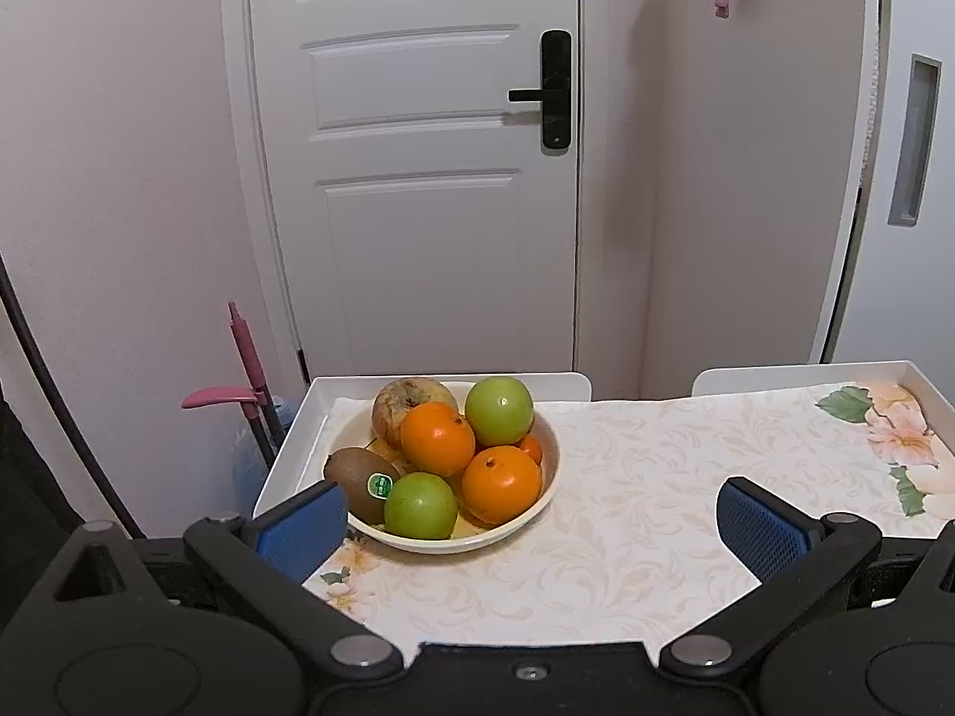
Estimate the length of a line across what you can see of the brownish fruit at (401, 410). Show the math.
Actual size ≈ 7.0 cm
Edge pixels: (374, 430), (441, 383)
Size in the image = √((441 - 374)² + (430 - 383)²) = 82 px
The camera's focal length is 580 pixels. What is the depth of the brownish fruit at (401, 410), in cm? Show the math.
Depth = focal length × actual size / size in the image = 580 × 7.0 / 82 = 49.5 cm
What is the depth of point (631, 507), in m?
0.453
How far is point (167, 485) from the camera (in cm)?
91.6
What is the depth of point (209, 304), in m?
1.125
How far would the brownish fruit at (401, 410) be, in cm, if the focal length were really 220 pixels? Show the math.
Depth = focal length × actual size / size in the image = 220 × 7.0 / 82 = 18.8 cm
